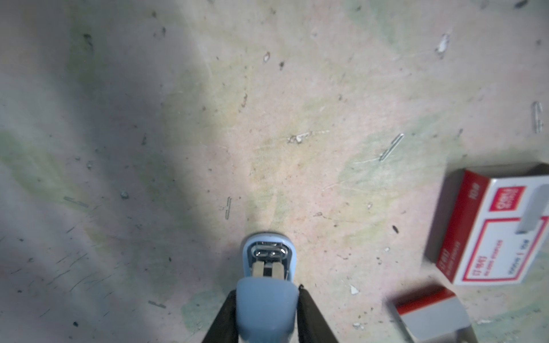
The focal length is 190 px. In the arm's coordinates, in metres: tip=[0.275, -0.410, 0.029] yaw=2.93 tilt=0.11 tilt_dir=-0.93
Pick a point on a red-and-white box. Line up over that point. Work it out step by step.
Red-and-white box: pixel (473, 245)
Spot straight below the gripper: (268, 268)
Gap right in the picture: about 0.090 m
Gap up in the picture: about 0.030 m
Picture right, in the arm's axes = (cos(yaw), sin(yaw)) = (cos(2.93), sin(2.93)) = (-0.978, 0.210)
Picture up, in the arm's axes = (-sin(yaw), cos(yaw)) = (-0.210, -0.978)
Move = gap right * picture right + gap up * picture up = 0.090 * (-0.978, 0.210) + 0.030 * (-0.210, -0.978) = (-0.094, -0.010) m
Target = tip + move = (0.275, -0.410) + (-0.094, -0.010) = (0.181, -0.420) m
Length of the move = sqrt((-0.094)^2 + (-0.010)^2) = 0.095 m
Lined up before the move (within 0.02 m)? 0.095 >= 0.02, so no
